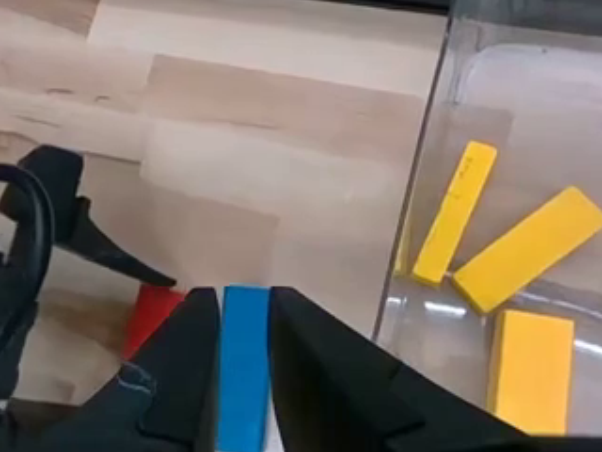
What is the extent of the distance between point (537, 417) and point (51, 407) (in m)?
0.245

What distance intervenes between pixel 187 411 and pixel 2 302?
21.4 cm

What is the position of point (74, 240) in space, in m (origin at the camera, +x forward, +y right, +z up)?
(0.298, -0.115, -0.007)

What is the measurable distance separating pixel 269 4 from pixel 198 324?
0.345m

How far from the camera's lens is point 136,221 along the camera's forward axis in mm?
378

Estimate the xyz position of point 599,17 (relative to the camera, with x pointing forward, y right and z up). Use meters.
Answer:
(0.353, 0.157, 0.111)

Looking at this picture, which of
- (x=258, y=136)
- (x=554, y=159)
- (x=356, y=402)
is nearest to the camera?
(x=356, y=402)

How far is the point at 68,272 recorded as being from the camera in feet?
1.237

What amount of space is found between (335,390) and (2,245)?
1.225 ft

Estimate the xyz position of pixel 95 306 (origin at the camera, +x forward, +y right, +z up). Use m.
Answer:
(0.371, -0.129, -0.050)

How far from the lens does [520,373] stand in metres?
0.305

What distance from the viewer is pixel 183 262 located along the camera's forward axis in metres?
0.369

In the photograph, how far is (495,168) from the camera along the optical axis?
0.357 metres

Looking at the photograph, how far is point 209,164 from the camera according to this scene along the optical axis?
1.244ft

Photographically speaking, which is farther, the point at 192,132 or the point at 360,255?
the point at 192,132

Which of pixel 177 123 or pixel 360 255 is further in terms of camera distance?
pixel 177 123

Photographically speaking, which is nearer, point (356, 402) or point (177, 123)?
point (356, 402)

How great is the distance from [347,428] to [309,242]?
291 millimetres

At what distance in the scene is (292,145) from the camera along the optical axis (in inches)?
14.75

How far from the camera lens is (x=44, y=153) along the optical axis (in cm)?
29.0

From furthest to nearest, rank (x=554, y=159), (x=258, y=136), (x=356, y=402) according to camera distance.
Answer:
1. (x=258, y=136)
2. (x=554, y=159)
3. (x=356, y=402)

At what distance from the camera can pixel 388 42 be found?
1.244ft

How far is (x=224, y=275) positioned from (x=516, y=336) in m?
0.157
